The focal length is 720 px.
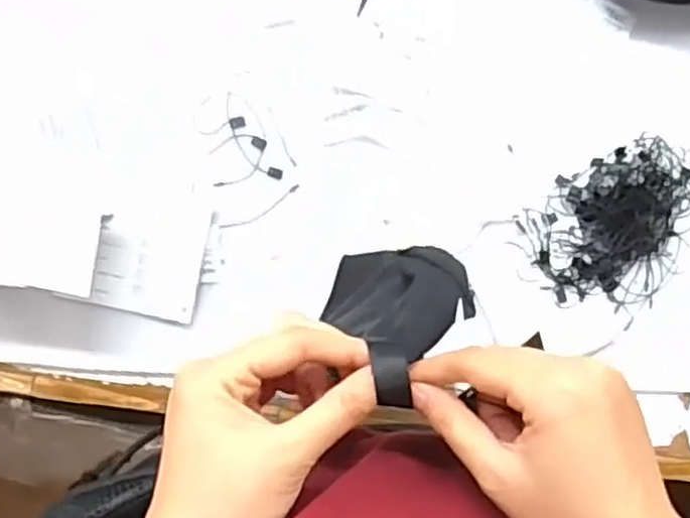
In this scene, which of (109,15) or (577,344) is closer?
(577,344)

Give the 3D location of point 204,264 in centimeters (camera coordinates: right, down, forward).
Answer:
(-9.5, 0.7, 55.7)

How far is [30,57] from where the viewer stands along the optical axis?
1.951ft

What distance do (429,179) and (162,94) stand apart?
0.203 meters

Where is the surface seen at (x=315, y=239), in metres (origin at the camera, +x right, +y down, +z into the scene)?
(-0.016, -0.013, 0.554)

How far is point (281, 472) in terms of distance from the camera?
0.948ft

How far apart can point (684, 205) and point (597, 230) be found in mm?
69

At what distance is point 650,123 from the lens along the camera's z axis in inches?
20.80

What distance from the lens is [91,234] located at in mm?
574

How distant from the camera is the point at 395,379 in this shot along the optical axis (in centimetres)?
30.7

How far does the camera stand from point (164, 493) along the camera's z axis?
297 millimetres

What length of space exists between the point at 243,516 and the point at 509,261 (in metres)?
0.316

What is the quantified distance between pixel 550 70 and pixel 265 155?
0.223 meters

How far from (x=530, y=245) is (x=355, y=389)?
27.7cm

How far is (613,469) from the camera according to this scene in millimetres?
257

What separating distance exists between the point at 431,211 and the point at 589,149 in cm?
13.0

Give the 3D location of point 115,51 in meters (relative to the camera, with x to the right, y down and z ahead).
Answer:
(-0.157, -0.146, 0.588)

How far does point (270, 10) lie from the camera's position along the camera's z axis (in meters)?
0.566

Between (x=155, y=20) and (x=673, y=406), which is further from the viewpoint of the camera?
(x=155, y=20)

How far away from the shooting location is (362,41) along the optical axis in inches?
21.66

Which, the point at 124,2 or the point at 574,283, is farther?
the point at 124,2
